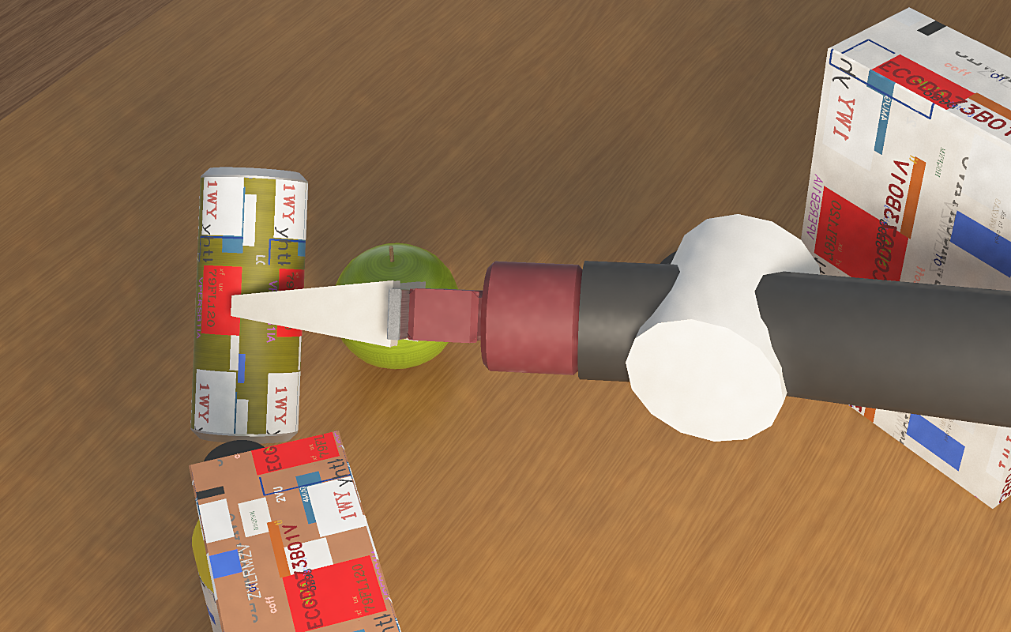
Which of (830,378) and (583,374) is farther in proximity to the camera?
(583,374)

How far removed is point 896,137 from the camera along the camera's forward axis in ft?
2.449

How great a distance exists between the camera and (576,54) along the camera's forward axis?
1.163m

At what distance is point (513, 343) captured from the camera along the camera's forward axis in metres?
0.711

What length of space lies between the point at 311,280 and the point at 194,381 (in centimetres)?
23.8

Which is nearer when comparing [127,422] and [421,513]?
[421,513]

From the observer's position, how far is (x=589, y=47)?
1169 mm

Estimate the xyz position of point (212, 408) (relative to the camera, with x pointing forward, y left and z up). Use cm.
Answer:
(72.6, 14.2, -4.5)

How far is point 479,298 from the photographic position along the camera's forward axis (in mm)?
705

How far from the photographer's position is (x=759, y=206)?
1.015 meters

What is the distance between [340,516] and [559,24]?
73.0 centimetres

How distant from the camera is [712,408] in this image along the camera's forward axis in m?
0.705

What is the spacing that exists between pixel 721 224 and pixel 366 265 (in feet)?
0.769

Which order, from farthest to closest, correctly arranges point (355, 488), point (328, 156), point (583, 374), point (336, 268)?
point (328, 156), point (336, 268), point (583, 374), point (355, 488)

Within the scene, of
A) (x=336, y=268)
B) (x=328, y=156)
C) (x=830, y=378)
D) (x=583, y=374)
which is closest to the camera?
(x=830, y=378)

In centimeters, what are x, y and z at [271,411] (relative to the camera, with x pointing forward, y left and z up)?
(72.9, 11.4, -4.6)

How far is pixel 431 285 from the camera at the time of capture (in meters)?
0.866

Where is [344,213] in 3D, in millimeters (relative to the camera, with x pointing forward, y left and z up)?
(1019, 110, 70)

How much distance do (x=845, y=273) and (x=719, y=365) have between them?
0.170 m

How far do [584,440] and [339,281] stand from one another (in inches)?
6.75

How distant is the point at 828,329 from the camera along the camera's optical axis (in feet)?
2.169

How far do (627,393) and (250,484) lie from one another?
0.369 meters

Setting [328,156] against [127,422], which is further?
[328,156]
